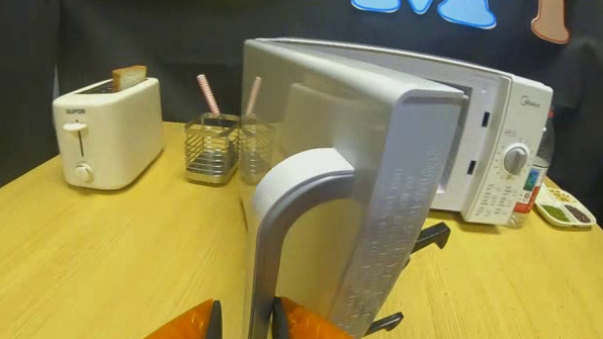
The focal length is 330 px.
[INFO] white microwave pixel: <496, 130>
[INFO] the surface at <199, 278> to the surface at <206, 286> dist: 1.6 centimeters.
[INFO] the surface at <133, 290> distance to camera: 28.0 centimeters.
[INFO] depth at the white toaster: 41.8 centimeters.
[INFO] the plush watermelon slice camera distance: No plush watermelon slice in view.
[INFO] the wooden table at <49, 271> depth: 27.1 centimeters.
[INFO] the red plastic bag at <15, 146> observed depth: Not visible.
